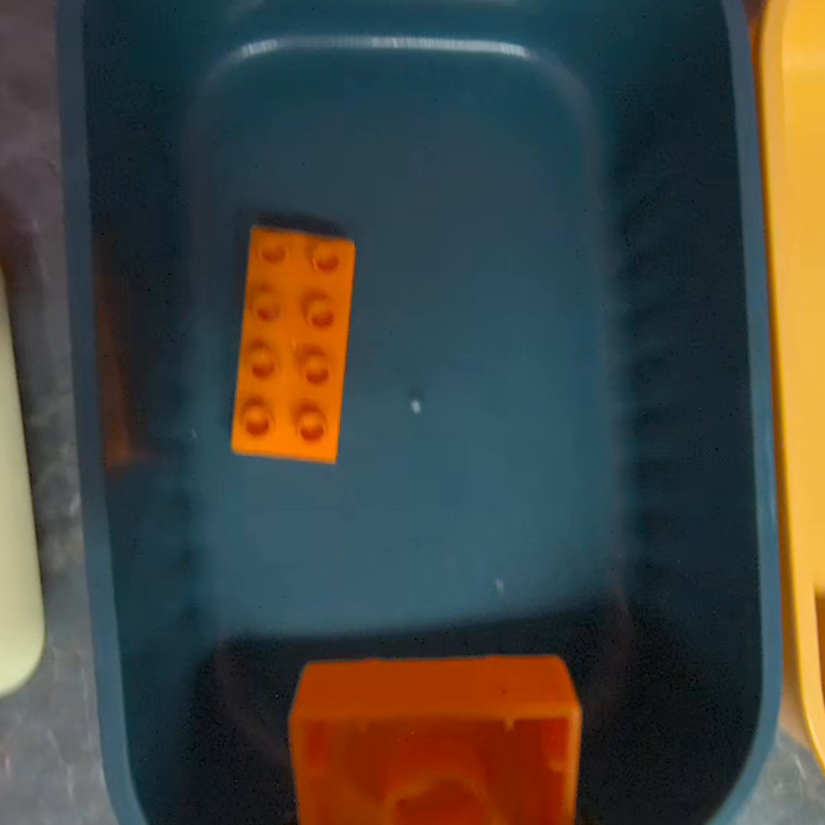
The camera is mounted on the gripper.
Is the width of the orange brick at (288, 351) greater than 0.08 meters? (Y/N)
N.
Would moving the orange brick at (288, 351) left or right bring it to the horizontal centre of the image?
Right.
